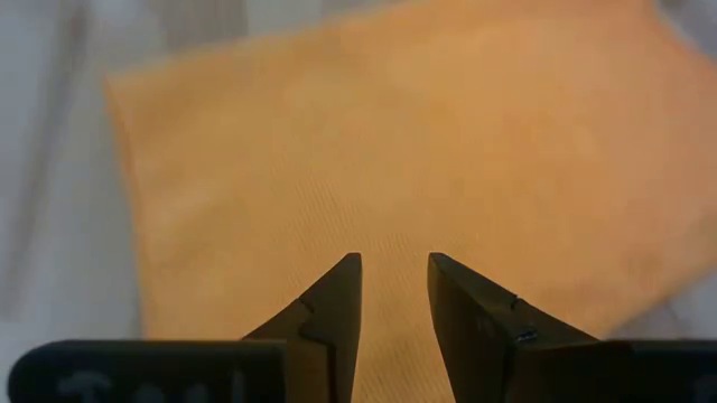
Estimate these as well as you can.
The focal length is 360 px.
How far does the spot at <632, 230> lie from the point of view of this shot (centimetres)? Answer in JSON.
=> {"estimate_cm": 16.1}
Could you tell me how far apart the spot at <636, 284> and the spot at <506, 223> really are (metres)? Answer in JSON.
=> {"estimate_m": 0.057}
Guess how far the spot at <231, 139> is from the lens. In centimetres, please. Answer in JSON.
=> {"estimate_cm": 17.7}
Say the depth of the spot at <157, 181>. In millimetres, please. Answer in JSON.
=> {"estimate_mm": 167}
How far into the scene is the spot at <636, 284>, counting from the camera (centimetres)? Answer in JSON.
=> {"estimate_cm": 14.9}
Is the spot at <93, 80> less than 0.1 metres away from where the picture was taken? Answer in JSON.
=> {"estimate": false}
